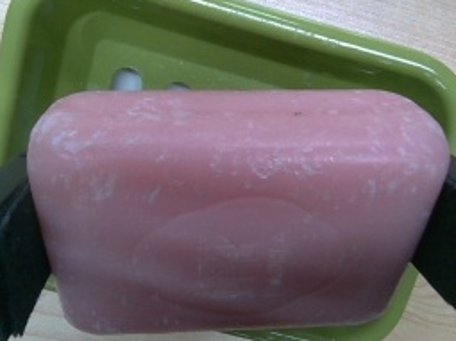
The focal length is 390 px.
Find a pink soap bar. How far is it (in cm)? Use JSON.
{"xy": [235, 204], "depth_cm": 6.6}
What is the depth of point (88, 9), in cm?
11.2
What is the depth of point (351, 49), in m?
0.100
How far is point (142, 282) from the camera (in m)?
0.075
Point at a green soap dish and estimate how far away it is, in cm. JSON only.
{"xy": [104, 18], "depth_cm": 11.8}
